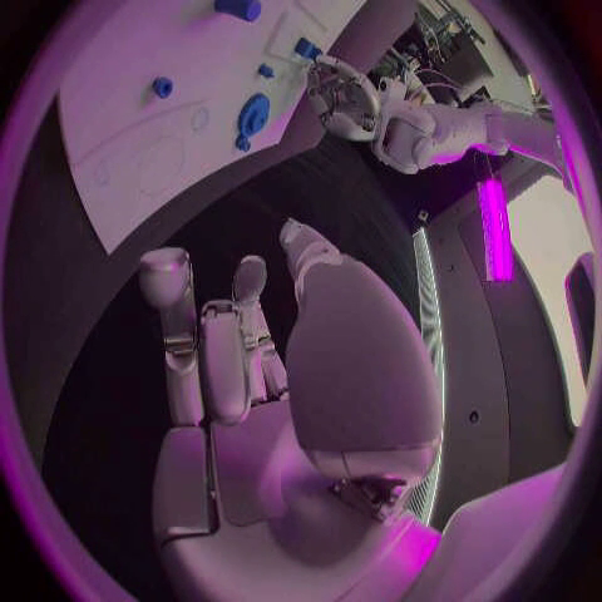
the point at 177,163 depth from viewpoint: 15 cm
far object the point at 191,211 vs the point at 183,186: The point at 191,211
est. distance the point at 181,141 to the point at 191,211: 14 cm
